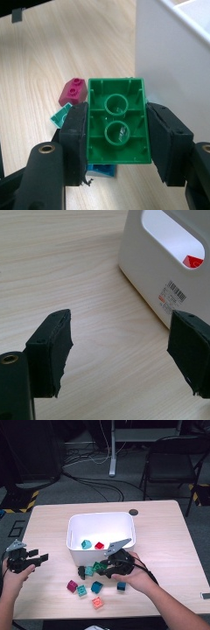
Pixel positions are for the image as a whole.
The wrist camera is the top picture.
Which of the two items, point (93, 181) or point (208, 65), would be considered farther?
point (93, 181)

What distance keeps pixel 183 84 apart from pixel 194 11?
14.1 centimetres

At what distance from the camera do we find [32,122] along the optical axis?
25.6 cm

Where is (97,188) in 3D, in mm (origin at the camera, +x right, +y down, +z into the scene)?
(-8, 91, 206)

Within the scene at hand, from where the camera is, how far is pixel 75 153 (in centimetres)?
7.3

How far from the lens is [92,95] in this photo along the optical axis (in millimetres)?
111

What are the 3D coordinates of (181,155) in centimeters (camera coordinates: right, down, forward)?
(2.9, 1.9, 7.4)

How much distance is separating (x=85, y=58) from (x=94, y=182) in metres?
0.192

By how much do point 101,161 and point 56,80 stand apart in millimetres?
220

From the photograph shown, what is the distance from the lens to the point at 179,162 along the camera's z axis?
2.94 inches

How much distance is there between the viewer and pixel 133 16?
355 mm

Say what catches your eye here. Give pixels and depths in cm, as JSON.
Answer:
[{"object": "green brick", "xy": [117, 127], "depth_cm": 10.0}]

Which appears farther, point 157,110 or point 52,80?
point 52,80

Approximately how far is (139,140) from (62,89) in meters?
0.205

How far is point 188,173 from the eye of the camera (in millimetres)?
73

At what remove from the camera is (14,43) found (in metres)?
0.346

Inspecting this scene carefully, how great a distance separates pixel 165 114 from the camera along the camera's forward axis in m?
0.088

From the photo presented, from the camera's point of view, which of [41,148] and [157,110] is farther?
[157,110]
